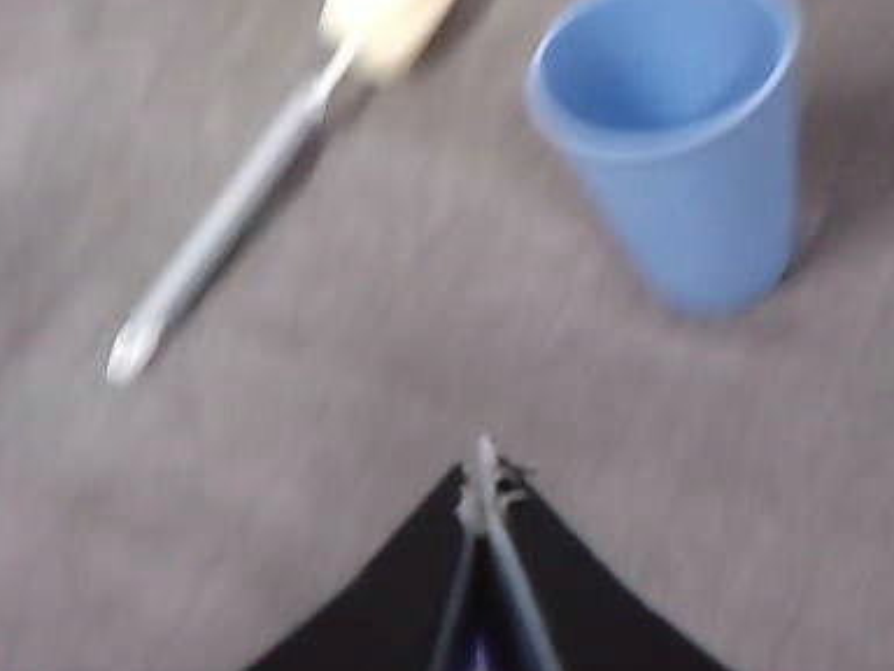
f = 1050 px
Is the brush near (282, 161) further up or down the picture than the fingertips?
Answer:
up
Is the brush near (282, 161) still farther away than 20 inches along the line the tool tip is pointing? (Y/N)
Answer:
N
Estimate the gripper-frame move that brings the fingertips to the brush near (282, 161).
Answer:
left: 3.8 inches; down: 2.2 inches; forward: 15.2 inches
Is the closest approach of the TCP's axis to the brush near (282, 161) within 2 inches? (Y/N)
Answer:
N
